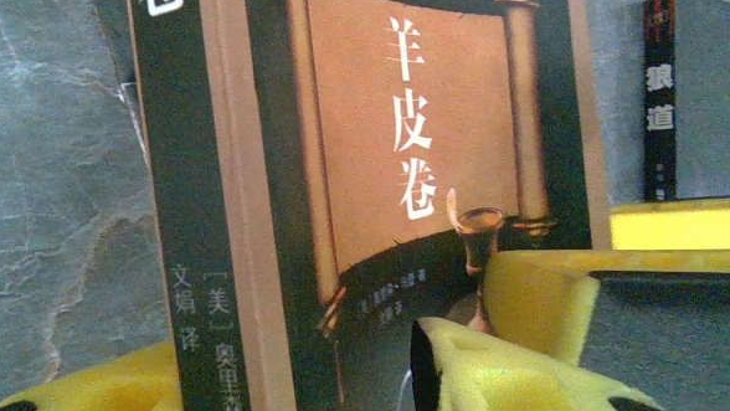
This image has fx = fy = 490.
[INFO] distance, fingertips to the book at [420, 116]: 6.0 centimetres
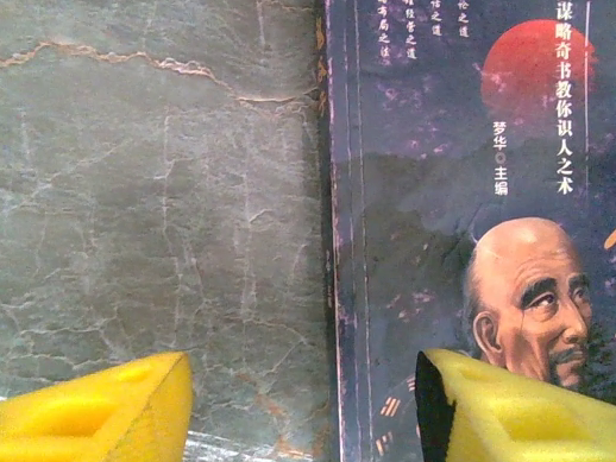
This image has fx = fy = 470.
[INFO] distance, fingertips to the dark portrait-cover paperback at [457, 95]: 8.8 centimetres
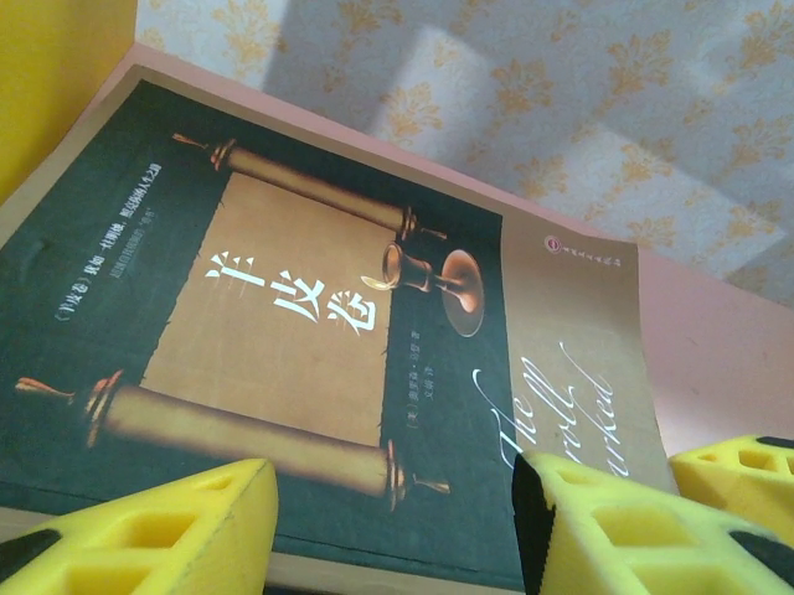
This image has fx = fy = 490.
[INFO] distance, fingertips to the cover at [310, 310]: 7.3 centimetres
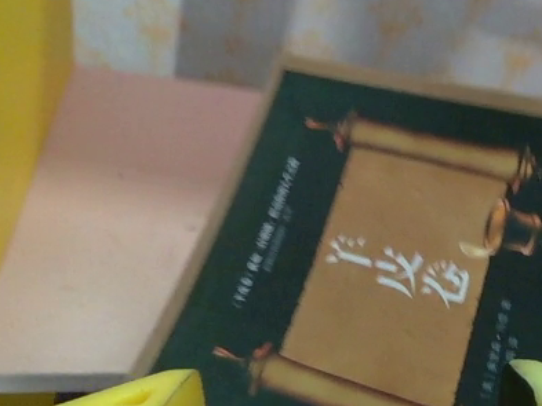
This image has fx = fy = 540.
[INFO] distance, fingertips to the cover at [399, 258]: 10.0 centimetres
